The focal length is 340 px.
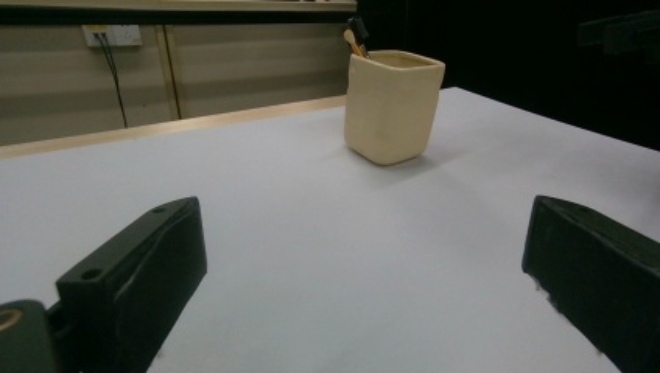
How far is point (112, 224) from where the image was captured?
0.27 meters

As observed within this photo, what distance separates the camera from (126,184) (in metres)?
0.32

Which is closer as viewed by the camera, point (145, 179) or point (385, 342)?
point (385, 342)

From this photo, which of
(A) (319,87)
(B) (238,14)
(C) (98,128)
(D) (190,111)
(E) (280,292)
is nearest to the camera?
(E) (280,292)

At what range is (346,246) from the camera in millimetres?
267

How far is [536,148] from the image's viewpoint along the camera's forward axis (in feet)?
1.50

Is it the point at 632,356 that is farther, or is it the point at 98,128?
the point at 98,128

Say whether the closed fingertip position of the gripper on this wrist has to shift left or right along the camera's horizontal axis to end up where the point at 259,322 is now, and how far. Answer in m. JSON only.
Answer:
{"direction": "left", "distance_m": 0.053}

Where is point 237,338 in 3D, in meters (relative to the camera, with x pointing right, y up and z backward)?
(-0.054, -0.087, -0.193)

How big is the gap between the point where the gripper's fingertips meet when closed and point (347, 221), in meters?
0.18

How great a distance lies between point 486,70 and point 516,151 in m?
0.77

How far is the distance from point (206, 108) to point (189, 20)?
0.58 meters

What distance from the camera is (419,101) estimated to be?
350mm

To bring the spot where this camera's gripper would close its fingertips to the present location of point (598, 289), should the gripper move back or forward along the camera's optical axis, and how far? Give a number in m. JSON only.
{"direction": "back", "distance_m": 0.038}

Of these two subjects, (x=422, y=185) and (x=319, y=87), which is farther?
(x=319, y=87)

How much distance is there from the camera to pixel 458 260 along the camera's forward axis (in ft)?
0.85

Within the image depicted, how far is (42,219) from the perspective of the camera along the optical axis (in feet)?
0.88

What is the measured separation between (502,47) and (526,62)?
0.322 ft

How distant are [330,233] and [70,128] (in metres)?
1.37

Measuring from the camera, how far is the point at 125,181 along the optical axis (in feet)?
1.06

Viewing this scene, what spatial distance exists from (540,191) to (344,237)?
23.0cm

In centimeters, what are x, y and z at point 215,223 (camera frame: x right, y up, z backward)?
(-9.5, -3.0, -28.0)

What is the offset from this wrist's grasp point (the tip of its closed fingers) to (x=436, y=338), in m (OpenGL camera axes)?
(0.054, -0.083, -0.088)

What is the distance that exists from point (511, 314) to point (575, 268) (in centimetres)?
16.4

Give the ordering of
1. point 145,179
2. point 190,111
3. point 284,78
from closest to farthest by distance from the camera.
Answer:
1. point 145,179
2. point 190,111
3. point 284,78

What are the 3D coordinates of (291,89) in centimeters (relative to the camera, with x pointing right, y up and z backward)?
(-20.0, 50.6, -174.4)

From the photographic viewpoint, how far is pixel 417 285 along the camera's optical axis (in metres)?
0.24
